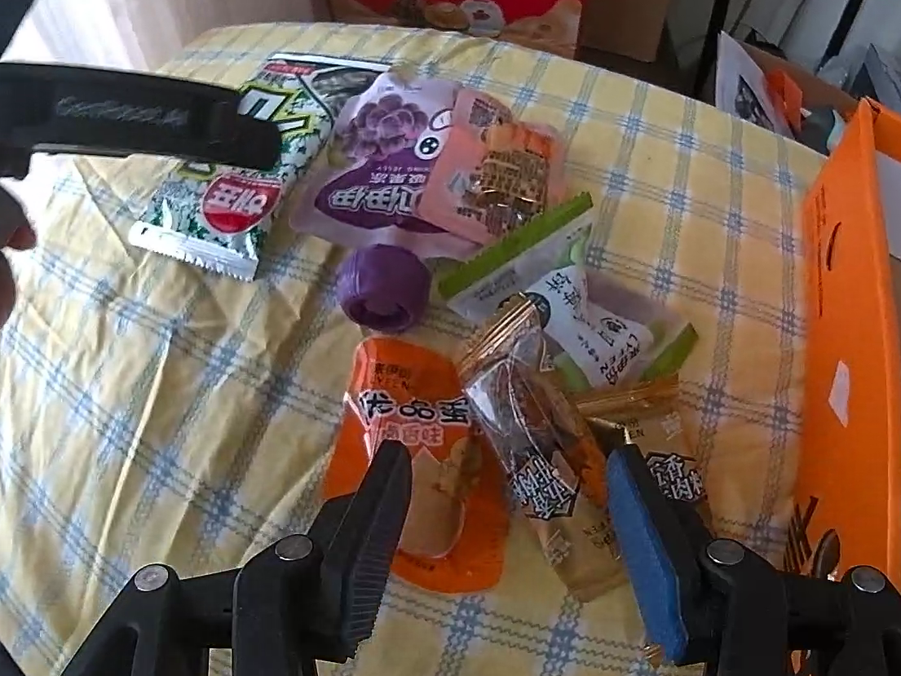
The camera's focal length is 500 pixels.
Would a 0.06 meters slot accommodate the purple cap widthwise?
Yes
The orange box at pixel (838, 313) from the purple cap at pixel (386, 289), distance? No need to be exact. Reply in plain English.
As the crow flies, the orange box to the purple cap is 0.16 meters.
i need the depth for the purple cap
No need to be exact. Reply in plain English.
The distance between the lens and the purple cap is 0.16 meters.
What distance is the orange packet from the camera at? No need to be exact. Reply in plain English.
The orange packet sits 0.15 meters from the camera.
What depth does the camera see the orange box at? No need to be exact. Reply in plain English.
The depth of the orange box is 0.15 meters.
